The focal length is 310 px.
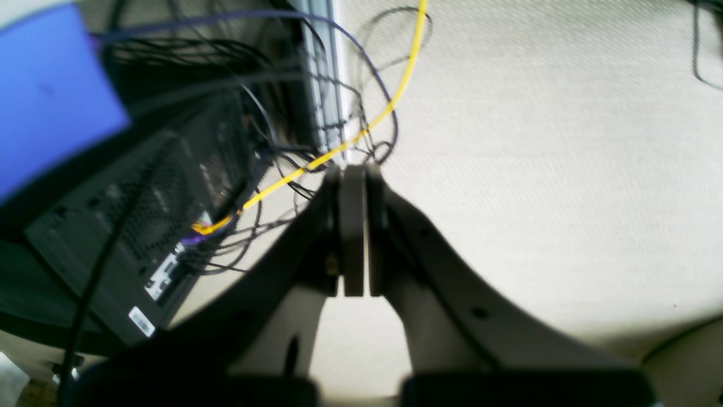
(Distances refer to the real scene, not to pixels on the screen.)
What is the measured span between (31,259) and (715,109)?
827 mm

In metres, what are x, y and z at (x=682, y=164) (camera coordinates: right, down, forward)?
(0.510, -0.062, 0.486)

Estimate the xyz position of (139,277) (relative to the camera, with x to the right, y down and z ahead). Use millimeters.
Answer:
(-264, 88, 365)

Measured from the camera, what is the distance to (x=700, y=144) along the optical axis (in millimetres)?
465

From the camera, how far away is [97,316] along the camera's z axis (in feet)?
1.025

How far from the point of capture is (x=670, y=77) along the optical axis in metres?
0.418

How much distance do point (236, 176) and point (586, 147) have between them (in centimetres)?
58.3

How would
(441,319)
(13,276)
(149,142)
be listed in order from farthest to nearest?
(149,142) > (13,276) > (441,319)

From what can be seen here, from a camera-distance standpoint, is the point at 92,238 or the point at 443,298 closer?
the point at 443,298

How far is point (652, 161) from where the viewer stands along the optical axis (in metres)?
0.488

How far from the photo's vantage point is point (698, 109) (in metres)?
0.435

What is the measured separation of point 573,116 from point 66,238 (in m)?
0.630

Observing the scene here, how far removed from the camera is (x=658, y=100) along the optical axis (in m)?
0.435

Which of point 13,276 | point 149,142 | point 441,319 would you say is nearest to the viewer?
point 441,319

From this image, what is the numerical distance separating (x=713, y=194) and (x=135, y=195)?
2.835 ft

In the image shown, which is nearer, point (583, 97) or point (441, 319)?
point (441, 319)

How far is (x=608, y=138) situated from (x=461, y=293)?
55.7cm

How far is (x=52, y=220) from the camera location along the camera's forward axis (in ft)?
0.861

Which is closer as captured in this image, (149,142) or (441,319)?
(441,319)

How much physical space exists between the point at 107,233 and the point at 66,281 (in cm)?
5.6

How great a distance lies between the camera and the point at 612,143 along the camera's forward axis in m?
0.477

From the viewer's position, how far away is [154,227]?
1.248ft

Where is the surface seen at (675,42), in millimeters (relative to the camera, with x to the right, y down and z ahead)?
(410, -211, 397)
